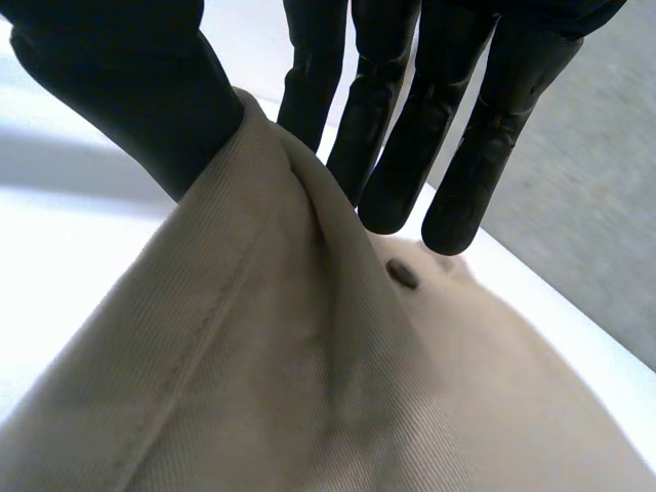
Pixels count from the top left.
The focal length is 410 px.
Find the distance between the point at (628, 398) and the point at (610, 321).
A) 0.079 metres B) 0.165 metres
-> B) 0.165 metres
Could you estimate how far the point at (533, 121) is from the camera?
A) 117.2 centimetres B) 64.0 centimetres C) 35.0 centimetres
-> B) 64.0 centimetres
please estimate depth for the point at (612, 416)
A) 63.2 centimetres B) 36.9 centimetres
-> B) 36.9 centimetres
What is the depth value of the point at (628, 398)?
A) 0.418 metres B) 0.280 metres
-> A) 0.418 metres
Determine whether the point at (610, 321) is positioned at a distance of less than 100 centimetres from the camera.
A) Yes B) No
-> A) Yes
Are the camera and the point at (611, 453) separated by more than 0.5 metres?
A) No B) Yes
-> A) No
